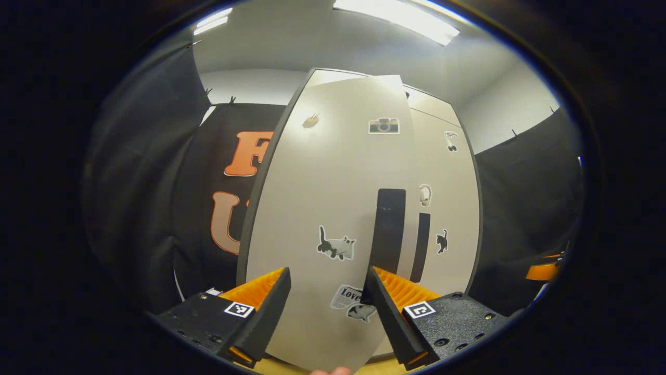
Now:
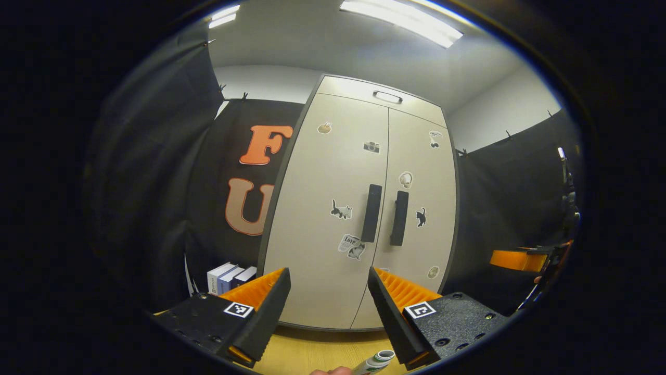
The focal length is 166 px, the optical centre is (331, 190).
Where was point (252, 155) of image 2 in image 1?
[237, 166]
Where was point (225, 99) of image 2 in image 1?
[211, 104]
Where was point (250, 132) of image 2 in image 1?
[236, 139]
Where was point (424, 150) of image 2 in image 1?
[441, 153]
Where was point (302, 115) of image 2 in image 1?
[286, 112]
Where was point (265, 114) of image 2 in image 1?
[253, 119]
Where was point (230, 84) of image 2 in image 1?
[217, 88]
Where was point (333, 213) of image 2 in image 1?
[327, 246]
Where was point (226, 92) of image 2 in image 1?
[213, 96]
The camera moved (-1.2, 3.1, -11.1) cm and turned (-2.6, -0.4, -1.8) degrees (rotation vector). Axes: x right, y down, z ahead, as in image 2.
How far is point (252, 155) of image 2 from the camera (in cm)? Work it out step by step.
In image 1: (237, 166)
Lens distortion: too large to triangulate
Estimated depth ≈ 79.8 cm
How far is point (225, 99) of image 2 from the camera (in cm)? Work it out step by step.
In image 1: (211, 104)
Lens distortion: too large to triangulate
Estimated depth ≈ 83.7 cm
